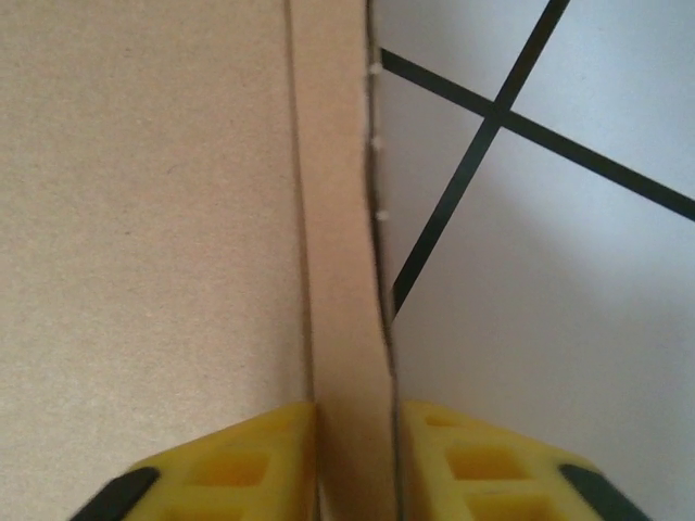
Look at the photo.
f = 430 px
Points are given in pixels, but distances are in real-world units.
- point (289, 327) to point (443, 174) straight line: 4.8cm
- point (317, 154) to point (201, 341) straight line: 5.0cm
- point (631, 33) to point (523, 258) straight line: 5.3cm
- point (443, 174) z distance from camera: 9.5cm
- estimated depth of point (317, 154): 9.1cm
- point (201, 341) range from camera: 9.8cm
